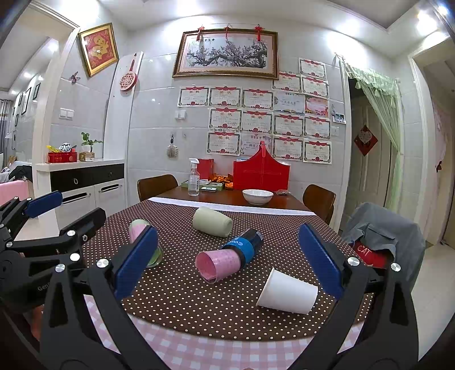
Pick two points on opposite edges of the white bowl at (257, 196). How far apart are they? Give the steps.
Real size ≈ 14.9 cm
Edges: (243, 196), (271, 198)
Size in the image = √((271 - 243)² + (198 - 196)²) = 28 px
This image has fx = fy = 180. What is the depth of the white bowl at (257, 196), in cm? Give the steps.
Distance = focal length × real size / size in the image = 180 × 14.9 / 28 = 95.8 cm
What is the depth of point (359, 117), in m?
1.912
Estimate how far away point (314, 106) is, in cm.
135.7
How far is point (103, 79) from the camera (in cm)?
132.5
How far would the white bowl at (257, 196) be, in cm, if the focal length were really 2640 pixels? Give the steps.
Distance = focal length × real size / size in the image = 2640 × 14.9 / 28 = 1404.9 cm
